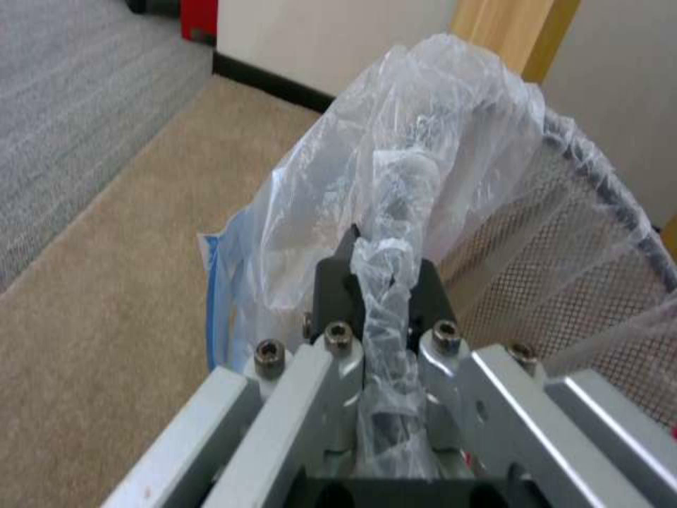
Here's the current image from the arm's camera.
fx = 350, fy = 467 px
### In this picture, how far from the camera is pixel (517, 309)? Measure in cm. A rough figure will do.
22 cm

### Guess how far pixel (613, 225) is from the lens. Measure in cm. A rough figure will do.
19 cm

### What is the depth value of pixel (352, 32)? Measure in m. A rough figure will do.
0.93 m

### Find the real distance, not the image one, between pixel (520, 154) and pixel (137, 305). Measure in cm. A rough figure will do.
49 cm

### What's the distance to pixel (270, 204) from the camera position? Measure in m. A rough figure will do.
0.14 m

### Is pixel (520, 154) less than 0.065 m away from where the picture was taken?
no

